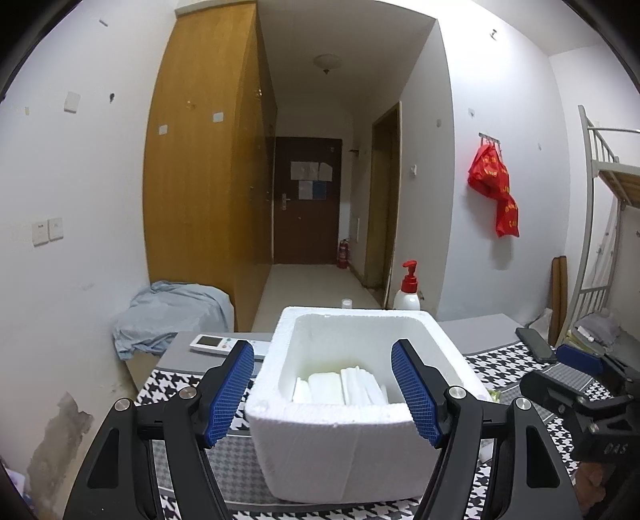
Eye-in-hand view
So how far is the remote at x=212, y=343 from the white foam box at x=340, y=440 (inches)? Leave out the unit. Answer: 15.4
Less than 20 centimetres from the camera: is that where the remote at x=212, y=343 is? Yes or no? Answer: No.
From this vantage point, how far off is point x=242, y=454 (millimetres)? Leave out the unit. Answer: 240
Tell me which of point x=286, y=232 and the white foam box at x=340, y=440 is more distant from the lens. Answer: point x=286, y=232
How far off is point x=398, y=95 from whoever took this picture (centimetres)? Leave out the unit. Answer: 175.6
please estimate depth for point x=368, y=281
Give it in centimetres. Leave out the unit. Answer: 300.4
